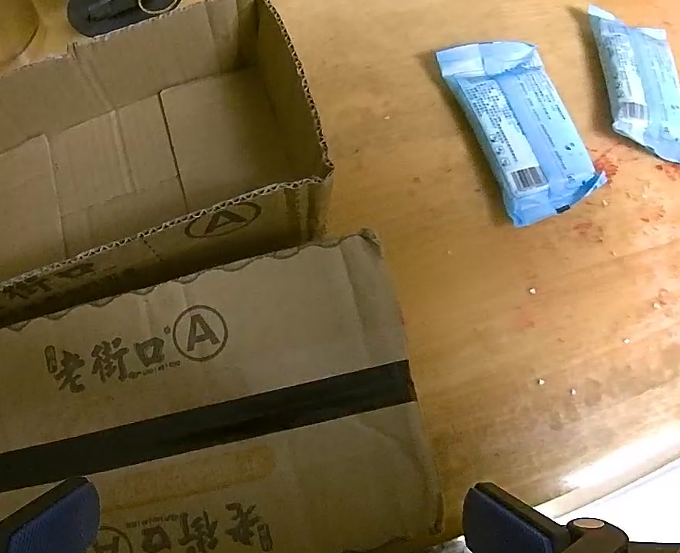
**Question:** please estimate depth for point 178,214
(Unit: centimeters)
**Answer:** About 32.8 cm

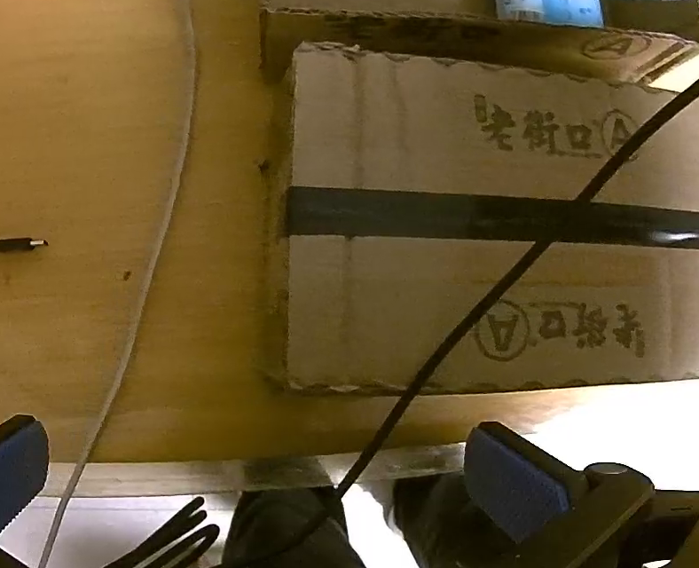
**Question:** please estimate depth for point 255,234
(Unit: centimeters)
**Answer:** About 31.8 cm

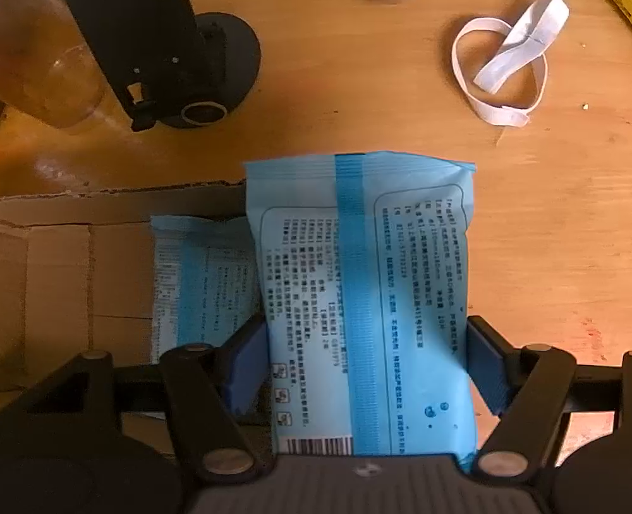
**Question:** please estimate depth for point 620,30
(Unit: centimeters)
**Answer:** About 26.1 cm

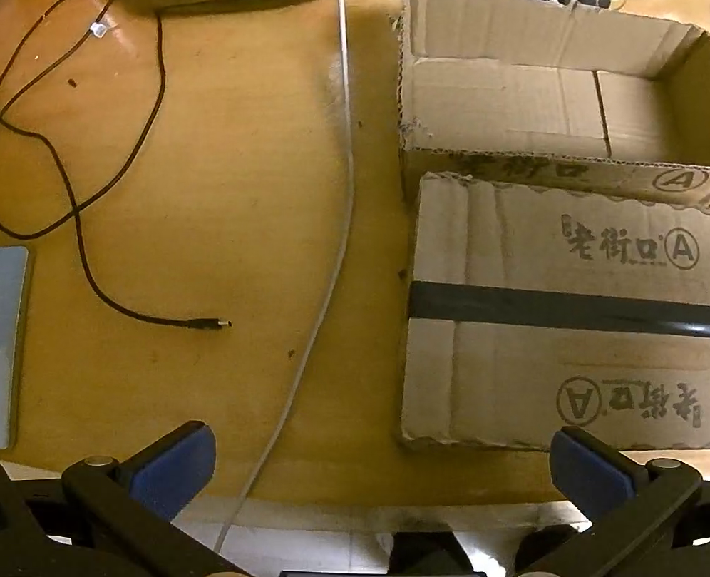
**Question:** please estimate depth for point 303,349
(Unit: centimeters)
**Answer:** About 32.8 cm

